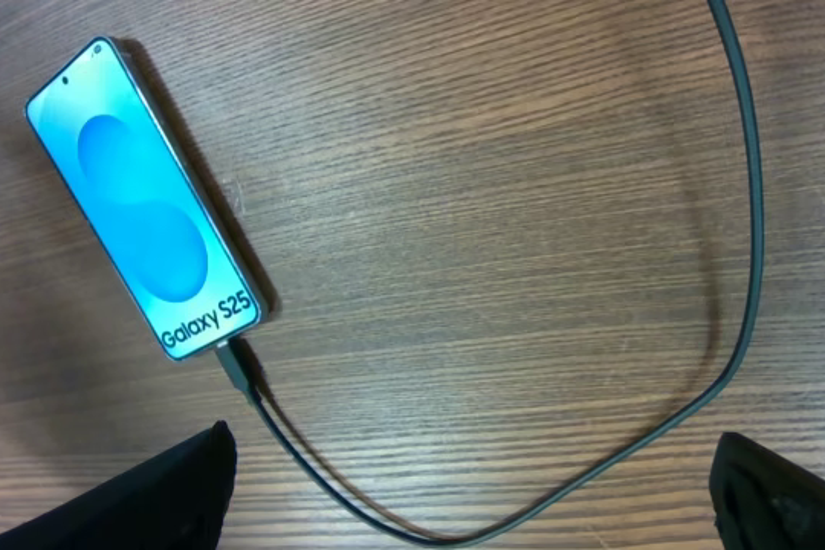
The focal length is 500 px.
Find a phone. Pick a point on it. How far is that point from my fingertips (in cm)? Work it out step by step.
Where the fingertips would meet: at (472, 455), depth ≈ 9.5 cm
Phone: at (92, 113), depth ≈ 23.0 cm
Ahead = object depth − fingertip depth = 23.0 − 9.5 = 13.5 cm
Right of the fingertips ≈ -17.8 cm
Down from the fingertips ≈ -11.0 cm
Total distance = √(ahead² + right² + down²) = √(13.5² + (-17.8)² + (-11.0)²) = 24.9 cm
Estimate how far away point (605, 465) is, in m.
0.219
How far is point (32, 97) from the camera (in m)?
0.234
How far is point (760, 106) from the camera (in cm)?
17.6
